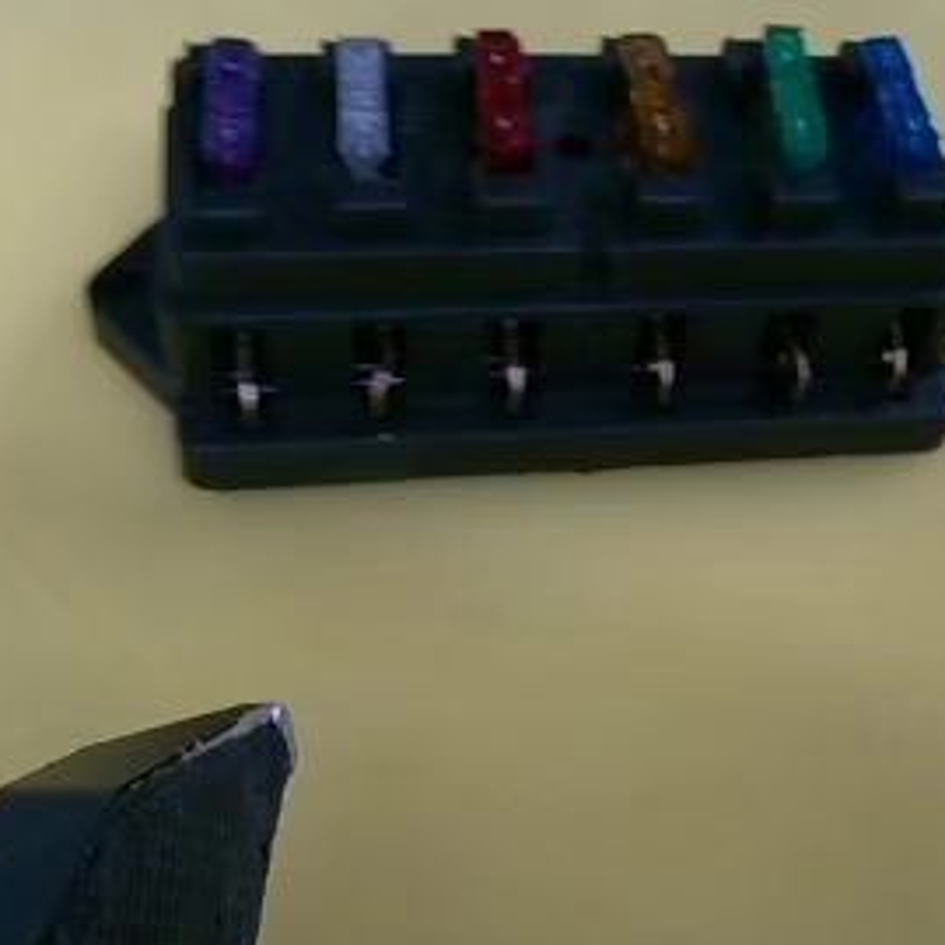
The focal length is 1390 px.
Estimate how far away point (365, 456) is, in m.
0.16
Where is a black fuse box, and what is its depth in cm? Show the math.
Position in the image: (425, 313)
Edges: (523, 76), (542, 468)
Span in the image = √((542 - 523)² + (468 - 76)²) = 392 px
Real span ≈ 4.3 cm
Distance from the camera = focal length · real span / span in the image = 1390 · 4.3 / 392 = 15.2 cm
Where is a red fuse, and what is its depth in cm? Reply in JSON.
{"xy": [502, 68], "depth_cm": 15.1}
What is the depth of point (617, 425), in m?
0.16
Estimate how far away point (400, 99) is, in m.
0.15
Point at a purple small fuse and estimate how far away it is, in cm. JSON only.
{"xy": [229, 57], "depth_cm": 14.9}
